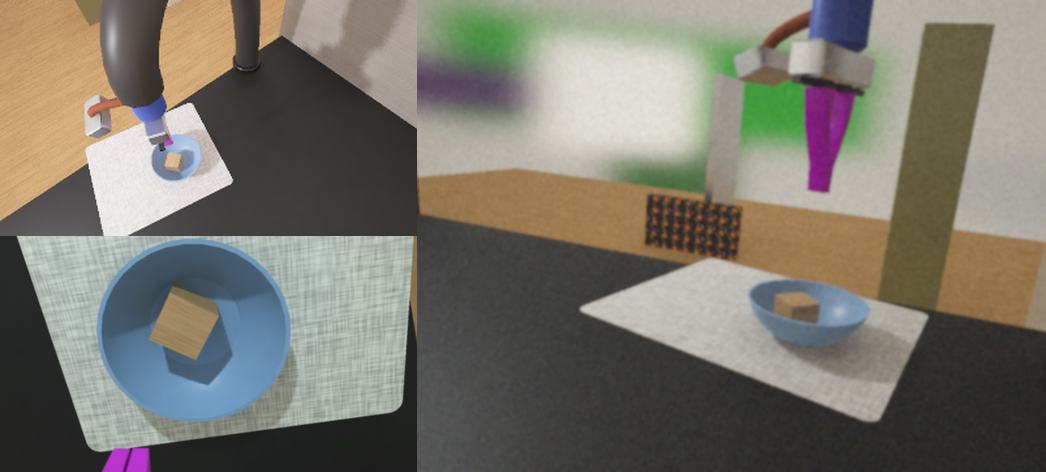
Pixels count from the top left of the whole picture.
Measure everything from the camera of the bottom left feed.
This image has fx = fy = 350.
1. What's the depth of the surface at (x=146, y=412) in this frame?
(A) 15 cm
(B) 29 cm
B
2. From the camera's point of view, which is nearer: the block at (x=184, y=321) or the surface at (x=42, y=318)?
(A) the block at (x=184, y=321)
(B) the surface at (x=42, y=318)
A
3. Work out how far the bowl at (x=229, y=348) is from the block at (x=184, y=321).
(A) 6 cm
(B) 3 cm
A
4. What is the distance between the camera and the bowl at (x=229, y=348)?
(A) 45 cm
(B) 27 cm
B
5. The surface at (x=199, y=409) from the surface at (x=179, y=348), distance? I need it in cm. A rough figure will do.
5 cm
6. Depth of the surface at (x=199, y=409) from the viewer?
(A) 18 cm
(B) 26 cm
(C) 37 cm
B
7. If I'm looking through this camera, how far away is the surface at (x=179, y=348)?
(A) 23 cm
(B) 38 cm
A
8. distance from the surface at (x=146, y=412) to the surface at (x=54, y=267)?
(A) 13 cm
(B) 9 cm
A
